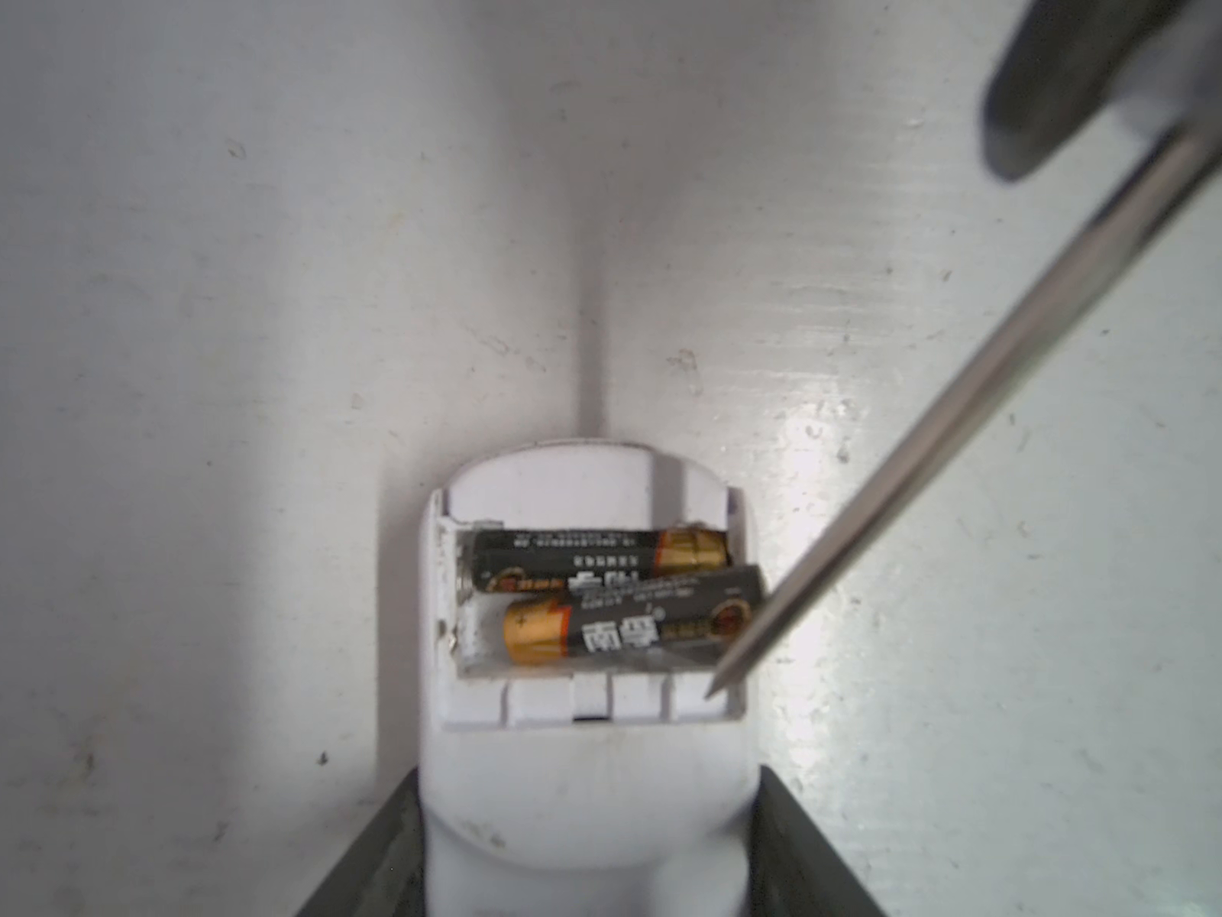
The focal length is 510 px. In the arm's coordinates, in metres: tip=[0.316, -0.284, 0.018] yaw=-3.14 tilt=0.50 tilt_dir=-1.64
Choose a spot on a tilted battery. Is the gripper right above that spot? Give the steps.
Tilted battery: at (631, 626)
Spot straight below the gripper: (566, 777)
Error right in the picture: about 0.009 m
Error up in the picture: about 0.031 m
Picture right, in the arm's axes = (cos(yaw), sin(yaw)) = (cos(-3.14), sin(-3.14)) = (-1.000, -0.002)
Picture up, in the arm's axes = (-sin(yaw), cos(yaw)) = (0.002, -1.000)
Move = error right * picture right + error up * picture up = 0.009 * (-1.000, -0.002) + 0.031 * (0.002, -1.000) = (-0.009, -0.031) m
Goal = tip + move = (0.316, -0.284) + (-0.009, -0.031) = (0.307, -0.315) m
Length of the move = sqrt((-0.009)^2 + (-0.031)^2) = 0.032 m
Lined up (within 0.02 m)? 0.032 >= 0.02, so no
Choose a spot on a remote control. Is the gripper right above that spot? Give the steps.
Remote control: at (551, 494)
Spot straight below the gripper: (566, 777)
Error right in the picture: about -0.003 m
Error up in the picture: about 0.050 m
Picture right, in the arm's axes = (cos(yaw), sin(yaw)) = (cos(-3.14), sin(-3.14)) = (-1.000, -0.002)
Picture up, in the arm's axes = (-sin(yaw), cos(yaw)) = (0.002, -1.000)
Move = error right * picture right + error up * picture up = -0.003 * (-1.000, -0.002) + 0.050 * (0.002, -1.000) = (0.003, -0.050) m
Goal = tip + move = (0.316, -0.284) + (0.003, -0.050) = (0.319, -0.334) m
Length of the move = sqrt(0.003^2 + (-0.050)^2) = 0.050 m
Lined up (within 0.02 m)? 0.050 >= 0.02, so no
